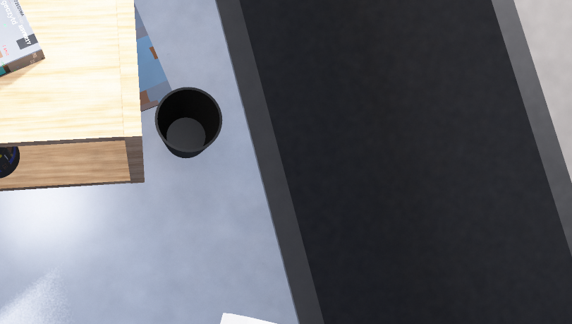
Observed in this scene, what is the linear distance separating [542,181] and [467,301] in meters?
0.27

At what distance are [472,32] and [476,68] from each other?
3.4 cm

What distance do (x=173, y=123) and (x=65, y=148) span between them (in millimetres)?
134

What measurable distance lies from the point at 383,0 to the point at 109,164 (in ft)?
1.24

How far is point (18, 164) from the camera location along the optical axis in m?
1.02

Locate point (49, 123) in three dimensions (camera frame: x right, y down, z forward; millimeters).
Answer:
(-221, -36, 807)

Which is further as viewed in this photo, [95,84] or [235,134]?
[235,134]

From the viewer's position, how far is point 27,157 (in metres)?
1.02

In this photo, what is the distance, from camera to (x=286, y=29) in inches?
59.67

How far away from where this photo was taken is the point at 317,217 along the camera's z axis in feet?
5.28

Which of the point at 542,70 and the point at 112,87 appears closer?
the point at 112,87

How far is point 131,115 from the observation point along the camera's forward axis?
820mm

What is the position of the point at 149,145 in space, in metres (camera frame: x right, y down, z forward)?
(-0.169, -0.020, 1.065)

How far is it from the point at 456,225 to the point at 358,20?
0.32m

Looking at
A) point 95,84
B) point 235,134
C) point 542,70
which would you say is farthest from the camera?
point 542,70

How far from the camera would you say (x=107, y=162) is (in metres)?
1.03

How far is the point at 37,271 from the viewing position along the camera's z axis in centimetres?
101.5

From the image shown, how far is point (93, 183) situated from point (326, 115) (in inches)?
18.32

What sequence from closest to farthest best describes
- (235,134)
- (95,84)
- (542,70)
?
1. (95,84)
2. (235,134)
3. (542,70)

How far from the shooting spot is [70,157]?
1.03 m

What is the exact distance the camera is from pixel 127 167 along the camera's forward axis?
40.79 inches

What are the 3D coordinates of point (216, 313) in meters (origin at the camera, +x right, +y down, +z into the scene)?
(-0.083, 0.181, 1.036)
